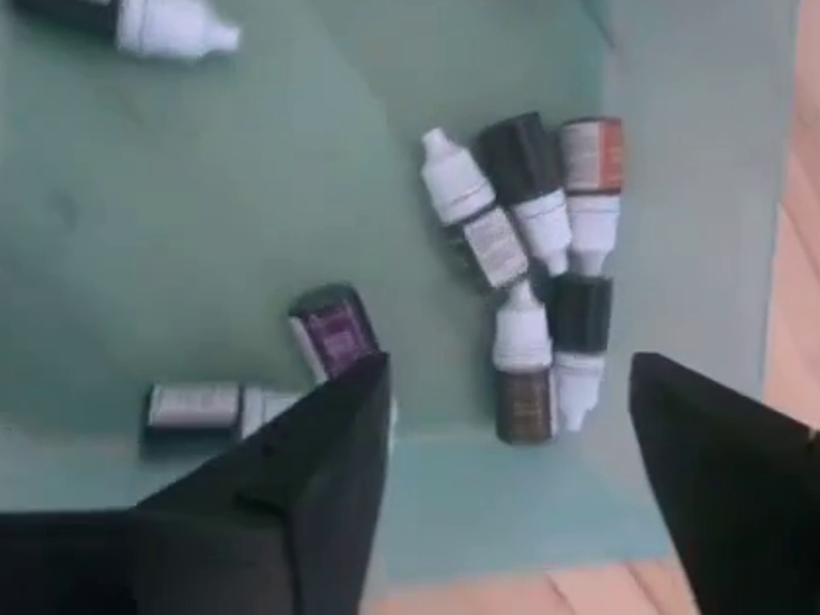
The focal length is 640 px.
The Euclidean distance from the gripper fingertips to the tray seen at x=120, y=245 is 111 mm.
